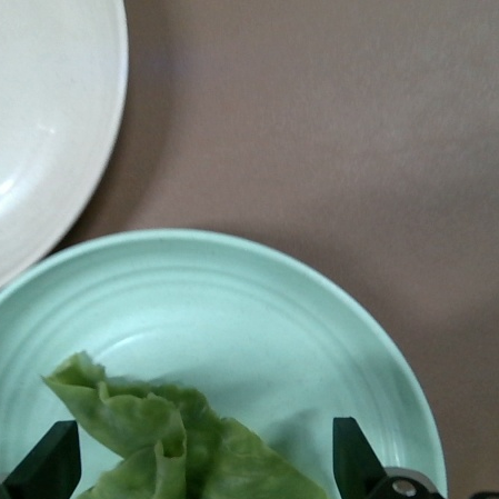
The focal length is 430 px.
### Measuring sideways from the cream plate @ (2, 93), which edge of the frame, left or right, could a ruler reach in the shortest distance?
left

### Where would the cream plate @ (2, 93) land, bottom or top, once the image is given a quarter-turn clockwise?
top

